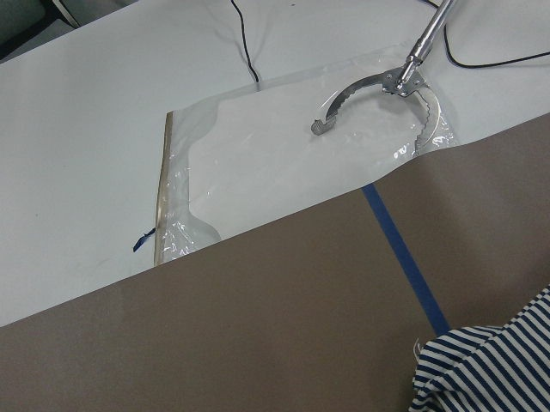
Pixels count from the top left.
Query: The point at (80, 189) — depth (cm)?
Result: 58.5 cm
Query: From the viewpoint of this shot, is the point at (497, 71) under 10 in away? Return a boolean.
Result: false
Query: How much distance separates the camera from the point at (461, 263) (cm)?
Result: 28.4 cm
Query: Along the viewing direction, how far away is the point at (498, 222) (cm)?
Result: 29.2 cm
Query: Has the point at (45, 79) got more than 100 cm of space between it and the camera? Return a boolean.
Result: false
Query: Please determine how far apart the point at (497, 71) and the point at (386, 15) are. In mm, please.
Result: 194 mm
